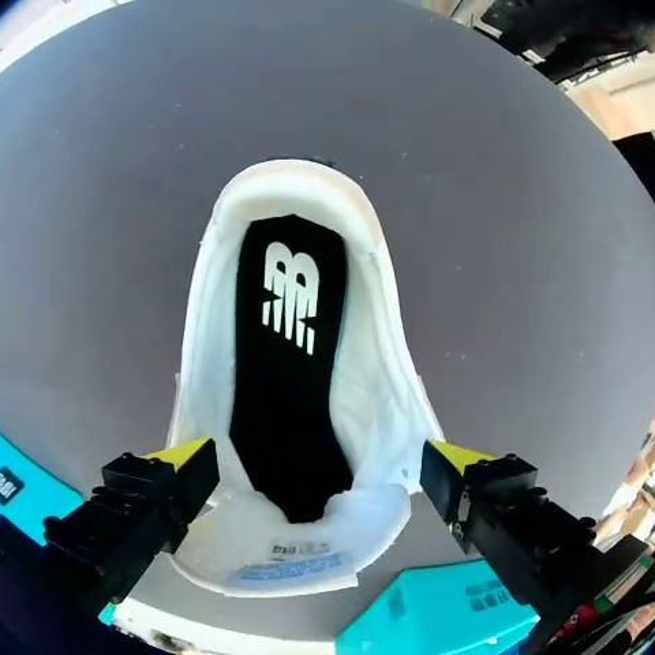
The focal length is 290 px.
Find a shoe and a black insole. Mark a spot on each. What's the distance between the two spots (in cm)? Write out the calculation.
Shoe: pixel (350, 274), depth ≈ 14.2 cm
Black insole: pixel (291, 355), depth ≈ 16.0 cm
Gap across the image ≈ 5.2 cm
Depth gap = 16.0 − 14.2 = 1.8 cm
Straight-line distance = √(gap across the image² + depth gap²) = √(5.2² + 1.8²) = 5.5 cm
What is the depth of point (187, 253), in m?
0.182
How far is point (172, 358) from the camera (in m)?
0.196
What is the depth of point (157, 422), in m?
0.205
